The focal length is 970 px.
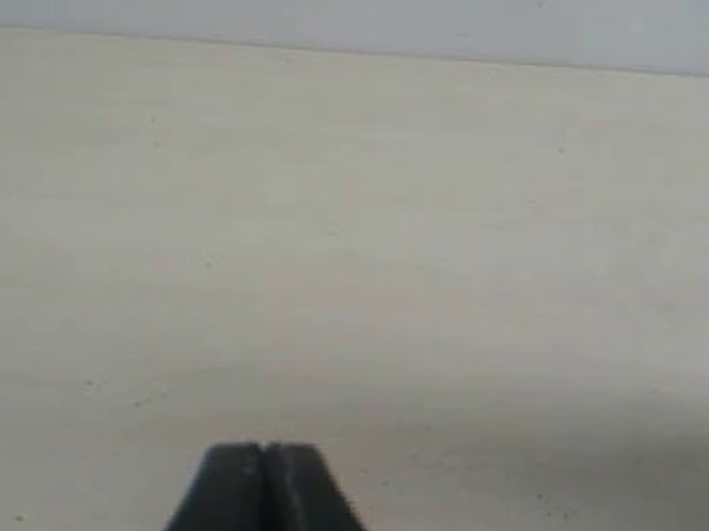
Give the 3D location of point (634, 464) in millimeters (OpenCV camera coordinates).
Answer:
(106, 76, 388)

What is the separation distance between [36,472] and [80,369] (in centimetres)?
5.6

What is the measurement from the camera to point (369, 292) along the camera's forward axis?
453mm

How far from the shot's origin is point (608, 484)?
0.377 metres

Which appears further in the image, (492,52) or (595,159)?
(492,52)

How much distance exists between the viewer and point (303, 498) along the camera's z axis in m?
0.100

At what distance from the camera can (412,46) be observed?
68.2cm

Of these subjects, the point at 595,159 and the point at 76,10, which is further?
the point at 76,10

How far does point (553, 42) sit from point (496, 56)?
1.56 inches

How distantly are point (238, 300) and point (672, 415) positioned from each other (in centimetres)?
18.7

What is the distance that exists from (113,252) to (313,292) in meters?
0.096

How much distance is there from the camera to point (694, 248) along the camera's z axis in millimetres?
525

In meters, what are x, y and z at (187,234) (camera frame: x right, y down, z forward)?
(-0.082, -0.015, 0.470)

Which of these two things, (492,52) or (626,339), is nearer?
(626,339)

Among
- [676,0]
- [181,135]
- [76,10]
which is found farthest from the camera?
[676,0]

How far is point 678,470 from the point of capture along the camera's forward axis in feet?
1.275

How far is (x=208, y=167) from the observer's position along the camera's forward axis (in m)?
0.526

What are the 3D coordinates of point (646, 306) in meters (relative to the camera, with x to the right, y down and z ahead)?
(0.136, 0.019, 0.477)

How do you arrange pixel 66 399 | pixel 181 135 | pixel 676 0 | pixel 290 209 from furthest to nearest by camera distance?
pixel 676 0, pixel 181 135, pixel 290 209, pixel 66 399

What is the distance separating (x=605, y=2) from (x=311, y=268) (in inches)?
13.33

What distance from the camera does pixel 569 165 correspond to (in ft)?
1.911

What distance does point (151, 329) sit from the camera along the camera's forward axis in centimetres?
40.8

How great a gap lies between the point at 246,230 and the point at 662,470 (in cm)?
21.5
